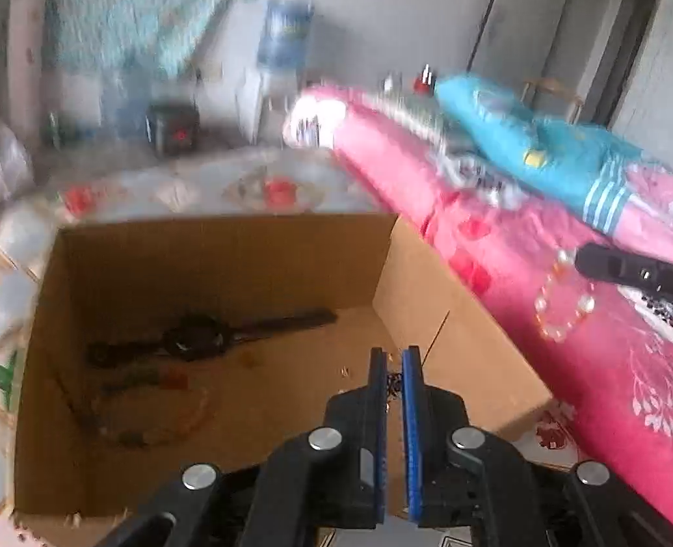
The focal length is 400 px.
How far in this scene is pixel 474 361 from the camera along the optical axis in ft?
0.91

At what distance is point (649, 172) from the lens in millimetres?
1002

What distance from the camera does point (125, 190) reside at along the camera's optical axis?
0.51 m

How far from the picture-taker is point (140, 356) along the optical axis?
31.0 centimetres

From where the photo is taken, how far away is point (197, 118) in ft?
5.51

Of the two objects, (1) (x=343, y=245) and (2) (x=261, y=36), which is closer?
(1) (x=343, y=245)

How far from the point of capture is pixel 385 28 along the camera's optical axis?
2.01 m

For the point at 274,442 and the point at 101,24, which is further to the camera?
the point at 101,24

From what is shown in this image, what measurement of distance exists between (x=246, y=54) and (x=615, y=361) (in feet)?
7.01

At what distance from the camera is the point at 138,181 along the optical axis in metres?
0.54

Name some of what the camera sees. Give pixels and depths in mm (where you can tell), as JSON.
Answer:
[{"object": "pink floral cover", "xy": [616, 348], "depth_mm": 379}, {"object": "black wristwatch", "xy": [193, 339], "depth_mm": 325}, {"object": "water dispenser", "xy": [284, 36]}, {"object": "pale bead necklace", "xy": [160, 420]}, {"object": "blue pillow", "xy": [538, 140], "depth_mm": 750}, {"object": "open cardboard box", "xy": [63, 348], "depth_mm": 232}]

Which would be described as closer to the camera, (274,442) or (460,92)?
(274,442)

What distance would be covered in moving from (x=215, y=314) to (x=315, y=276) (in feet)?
0.33

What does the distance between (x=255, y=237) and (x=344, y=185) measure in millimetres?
335

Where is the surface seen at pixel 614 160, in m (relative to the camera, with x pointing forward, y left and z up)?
(1.002, -0.866, 0.361)

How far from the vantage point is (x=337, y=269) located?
0.38 metres

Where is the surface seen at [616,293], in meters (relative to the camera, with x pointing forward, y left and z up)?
(0.492, -0.417, -0.032)

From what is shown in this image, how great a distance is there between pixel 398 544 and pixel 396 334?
20.1 centimetres
